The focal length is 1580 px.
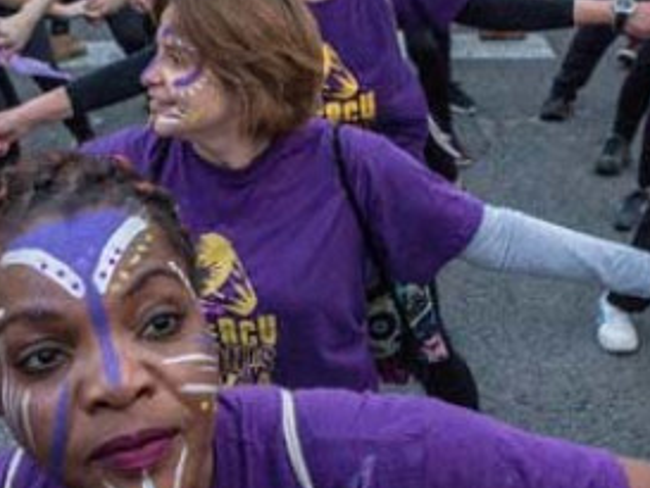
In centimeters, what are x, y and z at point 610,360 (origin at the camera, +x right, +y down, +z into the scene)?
(100, 41, 554)

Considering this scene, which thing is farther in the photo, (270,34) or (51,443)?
(270,34)

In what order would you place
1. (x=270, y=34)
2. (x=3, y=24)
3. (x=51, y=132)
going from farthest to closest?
1. (x=51, y=132)
2. (x=3, y=24)
3. (x=270, y=34)

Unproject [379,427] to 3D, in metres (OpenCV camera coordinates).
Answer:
(0.06, 0.20, 1.74)

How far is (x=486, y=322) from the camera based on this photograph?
19.5 feet

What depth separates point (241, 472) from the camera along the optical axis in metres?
1.74

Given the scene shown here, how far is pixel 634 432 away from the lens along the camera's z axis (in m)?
4.98

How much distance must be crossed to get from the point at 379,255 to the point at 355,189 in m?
0.15

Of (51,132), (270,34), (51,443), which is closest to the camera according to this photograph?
(51,443)

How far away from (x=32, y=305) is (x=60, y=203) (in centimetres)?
14

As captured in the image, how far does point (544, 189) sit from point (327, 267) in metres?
4.61

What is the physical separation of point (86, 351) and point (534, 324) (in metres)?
4.31

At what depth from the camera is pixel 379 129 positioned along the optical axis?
4466mm

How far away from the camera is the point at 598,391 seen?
5.28 meters

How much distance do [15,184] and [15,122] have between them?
2053 millimetres

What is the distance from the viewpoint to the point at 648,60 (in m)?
7.32

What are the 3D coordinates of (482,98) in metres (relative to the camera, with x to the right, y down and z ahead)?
(0.92, -0.85, 9.21)

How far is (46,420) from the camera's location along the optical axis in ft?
5.59

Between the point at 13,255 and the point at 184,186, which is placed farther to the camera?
the point at 184,186

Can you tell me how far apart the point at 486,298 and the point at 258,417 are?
4.45 meters

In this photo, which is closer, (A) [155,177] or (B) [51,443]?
(B) [51,443]

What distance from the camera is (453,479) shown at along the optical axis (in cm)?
171

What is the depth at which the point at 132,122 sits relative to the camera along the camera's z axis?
866 centimetres
